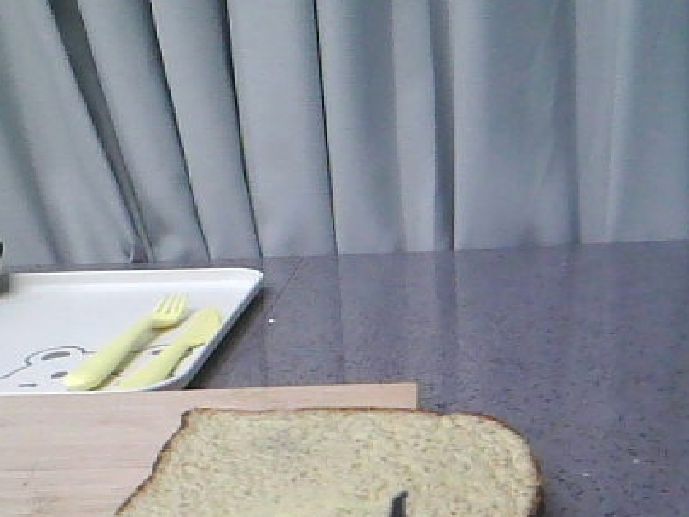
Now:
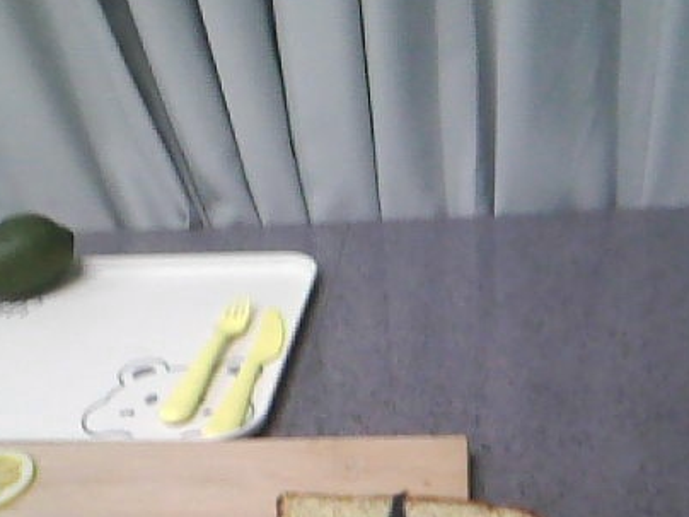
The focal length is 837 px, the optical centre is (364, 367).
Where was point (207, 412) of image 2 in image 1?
[120, 379]
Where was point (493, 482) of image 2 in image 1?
hidden
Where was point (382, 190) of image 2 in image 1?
[338, 223]
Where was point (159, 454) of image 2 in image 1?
[53, 402]
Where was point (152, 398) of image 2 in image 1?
[61, 374]
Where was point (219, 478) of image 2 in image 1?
[120, 419]
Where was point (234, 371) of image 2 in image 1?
[158, 352]
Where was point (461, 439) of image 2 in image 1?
[411, 384]
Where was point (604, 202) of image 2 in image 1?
[567, 238]
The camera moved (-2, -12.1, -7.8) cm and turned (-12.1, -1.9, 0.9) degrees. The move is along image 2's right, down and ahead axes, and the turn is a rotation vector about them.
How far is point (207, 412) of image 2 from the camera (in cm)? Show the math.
Same point in image 1: (120, 379)
Lens distortion: small
With the camera's turn undone = (120, 379) rotated by (12.1, 1.9, -0.9) degrees = (144, 204)
Disparity in y = 204 - 412 = -208 px
Pixels from centre = 204 - 367 = -163 px
Depth = (focal length × move down - pixels from centre × move ahead) / disparity = (837 × (-12.1) - (-163) × (-7.8)) / (-208) = (-10127.7 - 1271.4) / (-208) = -11399.1 / (-208) = 54.8 cm
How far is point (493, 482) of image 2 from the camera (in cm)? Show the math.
Same point in image 1: hidden, so can't triangulate
Depth by eye ≈ 47.7 cm
